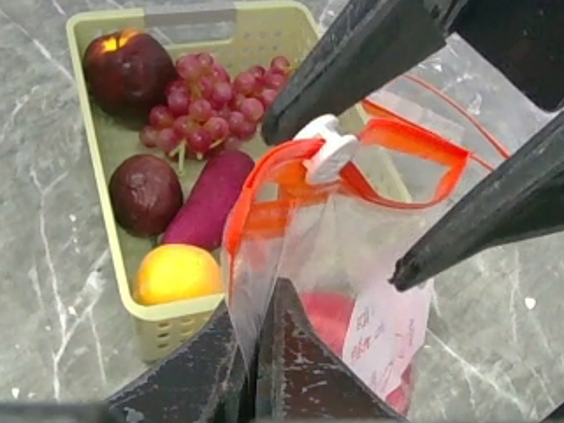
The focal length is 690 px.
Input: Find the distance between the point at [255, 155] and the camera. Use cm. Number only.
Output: 59.9
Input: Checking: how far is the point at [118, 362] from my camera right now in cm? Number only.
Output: 47.1
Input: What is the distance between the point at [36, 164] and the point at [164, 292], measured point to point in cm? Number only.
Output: 19.5
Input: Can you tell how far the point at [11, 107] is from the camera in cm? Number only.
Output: 60.0
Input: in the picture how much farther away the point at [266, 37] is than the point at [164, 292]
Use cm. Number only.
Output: 17.5
